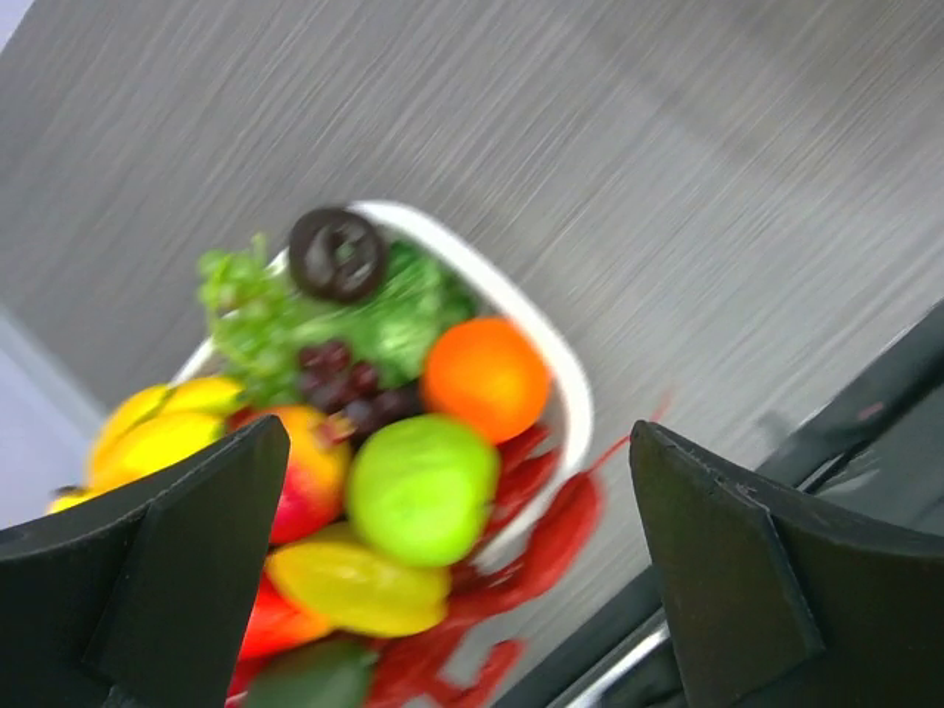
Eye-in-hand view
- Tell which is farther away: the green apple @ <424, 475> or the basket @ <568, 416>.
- The basket is more distant.
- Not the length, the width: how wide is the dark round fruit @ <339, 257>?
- 0.057 m
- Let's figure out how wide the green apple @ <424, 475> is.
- Around 0.073 m across.
